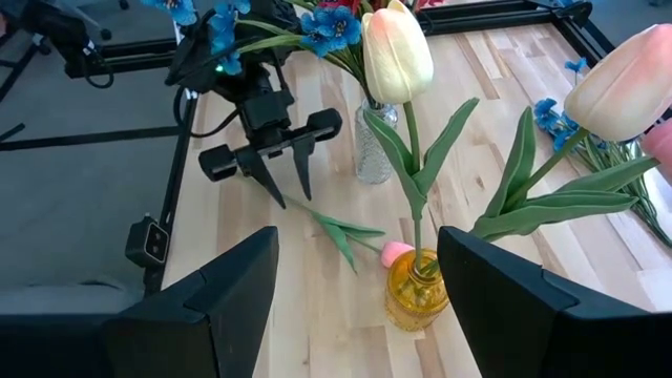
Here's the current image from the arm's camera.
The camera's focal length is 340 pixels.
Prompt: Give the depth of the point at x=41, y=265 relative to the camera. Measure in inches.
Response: Somewhere near 54.6 in.

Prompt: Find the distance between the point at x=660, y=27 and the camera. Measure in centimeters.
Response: Roughly 13.0 cm.

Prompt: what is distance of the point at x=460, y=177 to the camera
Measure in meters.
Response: Looks like 0.498 m.

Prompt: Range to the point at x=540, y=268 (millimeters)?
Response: About 76 mm from the camera.

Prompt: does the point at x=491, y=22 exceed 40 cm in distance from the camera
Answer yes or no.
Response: yes

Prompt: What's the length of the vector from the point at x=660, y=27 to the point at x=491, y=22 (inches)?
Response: About 25.7 in apart.

